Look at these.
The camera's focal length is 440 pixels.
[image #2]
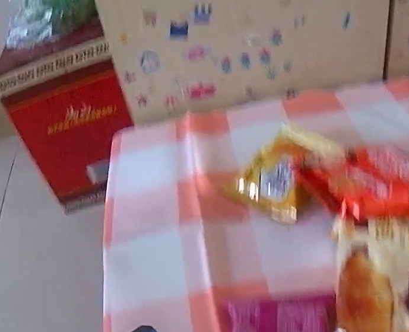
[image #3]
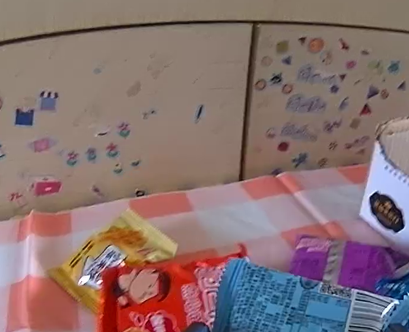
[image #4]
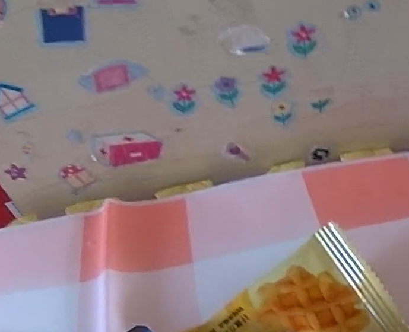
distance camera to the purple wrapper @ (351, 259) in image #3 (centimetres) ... 27
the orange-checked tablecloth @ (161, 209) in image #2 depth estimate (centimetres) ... 34
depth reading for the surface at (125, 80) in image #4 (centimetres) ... 17
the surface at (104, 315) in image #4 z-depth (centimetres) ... 17
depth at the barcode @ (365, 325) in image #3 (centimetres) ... 13
